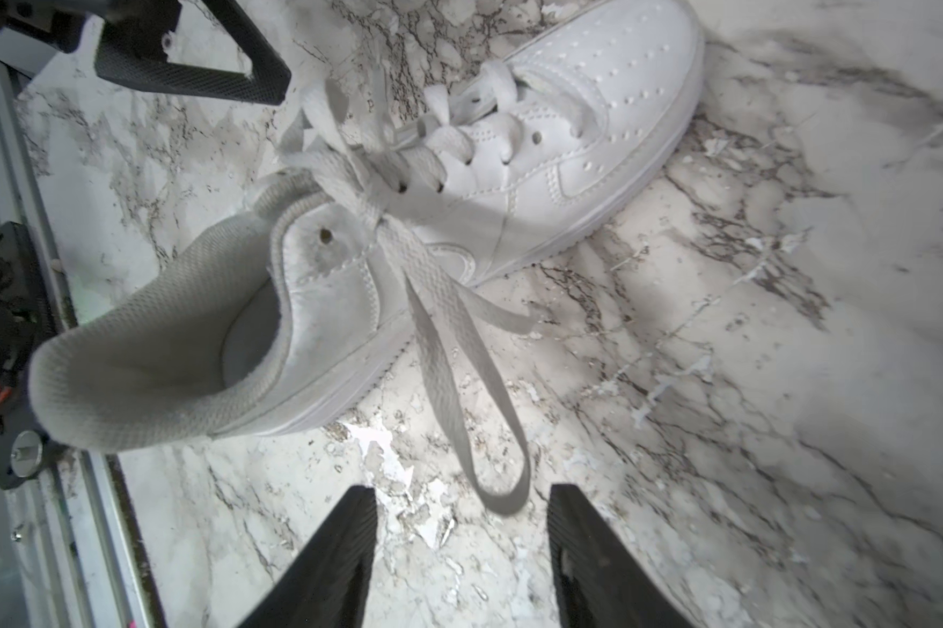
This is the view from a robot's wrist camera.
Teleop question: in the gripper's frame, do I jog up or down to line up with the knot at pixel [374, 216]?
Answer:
Up.
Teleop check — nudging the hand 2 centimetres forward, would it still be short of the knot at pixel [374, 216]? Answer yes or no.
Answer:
Yes.
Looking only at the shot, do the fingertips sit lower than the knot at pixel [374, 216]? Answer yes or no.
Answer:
Yes.
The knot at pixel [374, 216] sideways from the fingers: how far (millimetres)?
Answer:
Left 23 millimetres.
